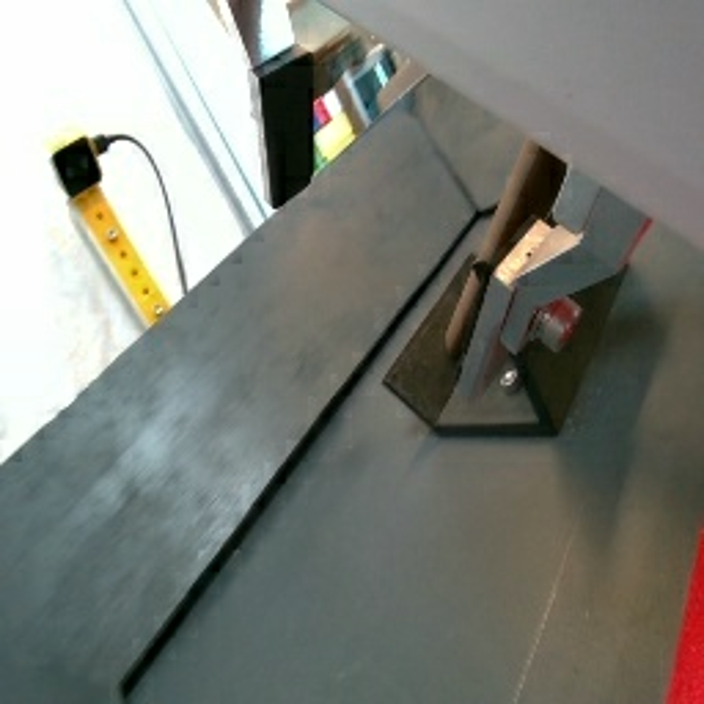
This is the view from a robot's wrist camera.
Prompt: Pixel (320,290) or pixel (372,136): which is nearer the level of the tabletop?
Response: pixel (320,290)

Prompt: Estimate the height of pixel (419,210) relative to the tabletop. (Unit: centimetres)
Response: 4.6

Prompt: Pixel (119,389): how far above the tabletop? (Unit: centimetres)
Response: 12.6

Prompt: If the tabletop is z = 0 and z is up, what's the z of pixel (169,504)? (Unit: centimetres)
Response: 4.9

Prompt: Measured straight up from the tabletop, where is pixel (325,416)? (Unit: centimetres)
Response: 0.0

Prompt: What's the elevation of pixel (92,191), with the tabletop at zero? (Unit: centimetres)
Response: 27.4

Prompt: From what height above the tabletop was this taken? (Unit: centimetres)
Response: 13.3

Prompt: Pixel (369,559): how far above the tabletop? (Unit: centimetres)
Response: 0.0

